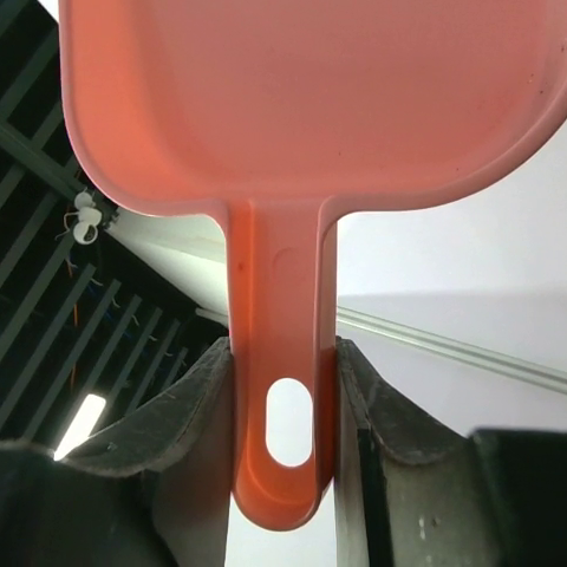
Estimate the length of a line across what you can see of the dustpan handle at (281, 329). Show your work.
Actual size ≈ 7.8 cm
Opposite edges: (280, 203), (283, 528)
Size in the image = √((283 − 280)² + (528 − 203)²) = 325 px
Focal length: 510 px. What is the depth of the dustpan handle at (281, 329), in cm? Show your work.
Distance from the camera = focal length × actual size ÷ size in the image = 510 × 7.8 ÷ 325 = 12.2 cm
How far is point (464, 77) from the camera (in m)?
0.122
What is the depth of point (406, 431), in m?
0.076
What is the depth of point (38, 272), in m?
2.174
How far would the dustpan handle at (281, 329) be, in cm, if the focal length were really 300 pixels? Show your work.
Distance from the camera = focal length × actual size ÷ size in the image = 300 × 7.8 ÷ 325 = 7.2 cm
